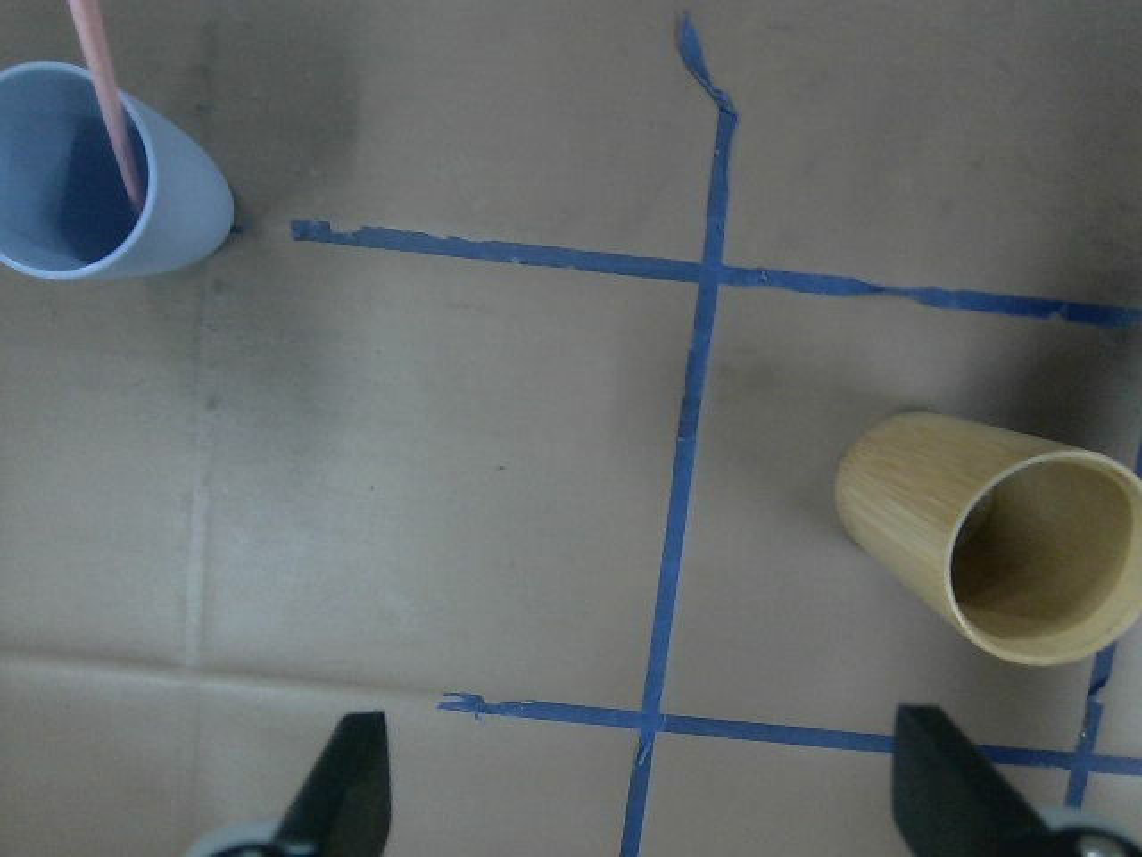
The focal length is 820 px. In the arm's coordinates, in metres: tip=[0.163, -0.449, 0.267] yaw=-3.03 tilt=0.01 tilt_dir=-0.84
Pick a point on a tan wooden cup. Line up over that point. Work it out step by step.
Tan wooden cup: pixel (991, 536)
Where the gripper would land: (603, 498)
Error right in the image ~ 0.189 m
Error up in the image ~ -0.018 m
Image right, in the arm's axes = (cos(yaw), sin(yaw)) = (cos(-3.03), sin(-3.03)) = (-0.994, -0.111)
Image up, in the arm's axes = (-sin(yaw), cos(yaw)) = (0.111, -0.994)
Move = error right * image right + error up * image up = 0.189 * (-0.994, -0.111) + (-0.018) * (0.111, -0.994) = (-0.190, -0.003) m
Goal = tip + move = (0.163, -0.449) + (-0.190, -0.003) = (-0.027, -0.452) m
Distance to move = sqrt((-0.190)**2 + (-0.003)**2) = 0.190 m
Already lined up (within 0.02 m)? 0.190 >= 0.02, so no
